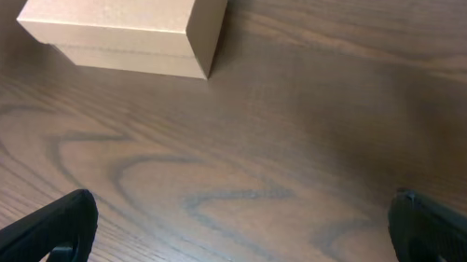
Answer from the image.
### How far would my fingertips travel in a straight line to get to the box at 125,6?
0.276 m.

